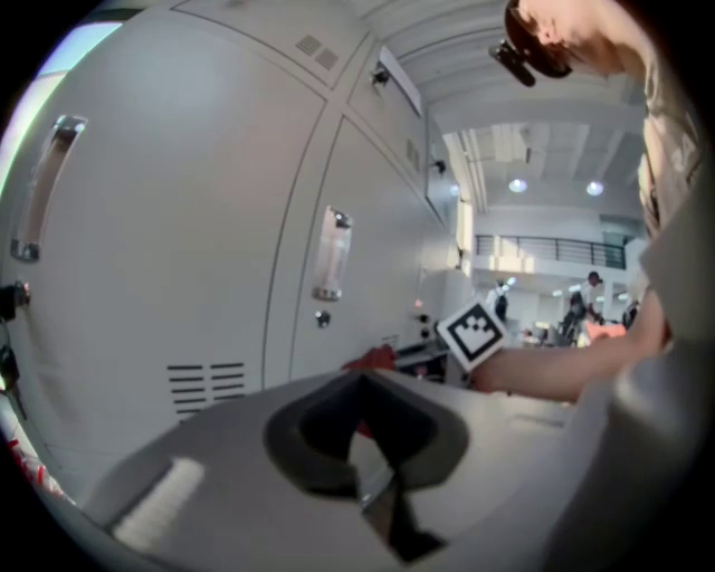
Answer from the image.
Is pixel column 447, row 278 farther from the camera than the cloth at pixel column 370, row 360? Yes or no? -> Yes.
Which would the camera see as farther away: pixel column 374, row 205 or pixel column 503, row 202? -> pixel column 503, row 202
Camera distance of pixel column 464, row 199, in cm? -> 506.8
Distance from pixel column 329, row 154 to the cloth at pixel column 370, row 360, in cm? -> 28.0
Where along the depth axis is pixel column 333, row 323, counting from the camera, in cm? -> 20.8
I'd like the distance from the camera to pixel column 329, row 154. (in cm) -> 17.2
